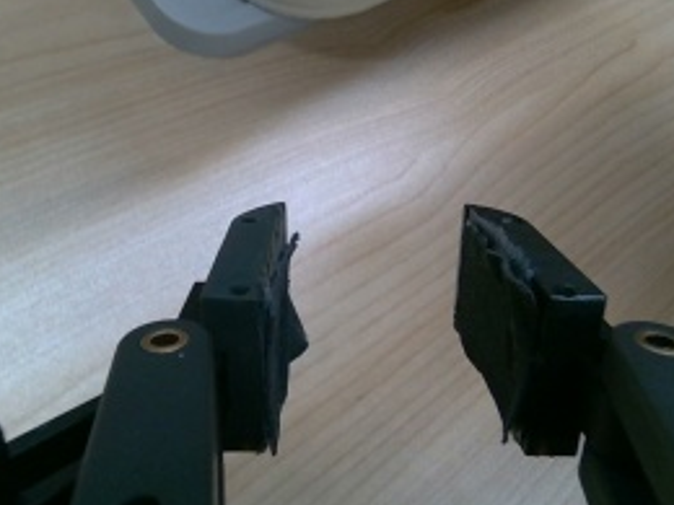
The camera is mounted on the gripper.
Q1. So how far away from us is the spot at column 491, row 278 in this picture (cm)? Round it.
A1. 9 cm.

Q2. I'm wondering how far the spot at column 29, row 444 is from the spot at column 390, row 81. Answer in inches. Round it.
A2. 7 in.

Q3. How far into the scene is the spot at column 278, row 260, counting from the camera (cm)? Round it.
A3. 10 cm.

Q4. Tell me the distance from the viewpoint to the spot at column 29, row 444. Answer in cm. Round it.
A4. 6 cm.

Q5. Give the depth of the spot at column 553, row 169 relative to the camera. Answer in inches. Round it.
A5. 9 in.

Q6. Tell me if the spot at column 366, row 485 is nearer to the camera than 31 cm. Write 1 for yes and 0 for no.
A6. 1

